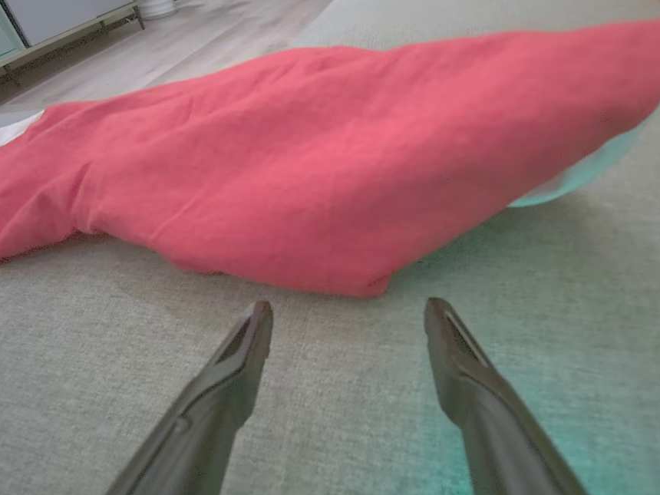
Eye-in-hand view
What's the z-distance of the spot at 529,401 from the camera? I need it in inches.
About 4 inches from the camera.

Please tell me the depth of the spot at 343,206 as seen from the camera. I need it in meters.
I'd estimate 0.12 meters.

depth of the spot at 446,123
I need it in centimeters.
The depth is 11 centimeters.

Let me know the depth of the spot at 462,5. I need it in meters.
Close to 0.51 meters.

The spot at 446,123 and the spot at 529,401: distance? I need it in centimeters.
The distance is about 8 centimeters.

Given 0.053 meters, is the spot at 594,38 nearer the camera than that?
Nope.

